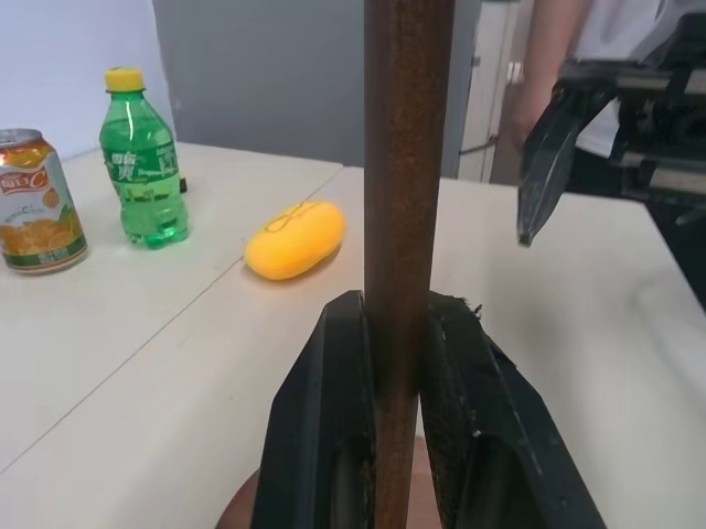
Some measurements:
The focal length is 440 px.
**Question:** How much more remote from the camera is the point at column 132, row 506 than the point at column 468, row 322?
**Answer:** approx. 13.0 cm

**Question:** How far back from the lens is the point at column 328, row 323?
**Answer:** approx. 8.2 cm

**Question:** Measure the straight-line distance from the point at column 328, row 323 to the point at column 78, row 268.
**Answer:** approx. 39.4 cm

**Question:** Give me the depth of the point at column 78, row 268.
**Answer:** approx. 39.1 cm

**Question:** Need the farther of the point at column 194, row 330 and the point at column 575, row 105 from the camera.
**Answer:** the point at column 194, row 330

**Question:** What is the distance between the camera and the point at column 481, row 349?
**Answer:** approx. 7.3 cm

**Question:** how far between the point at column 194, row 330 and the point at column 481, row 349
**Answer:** approx. 28.9 cm

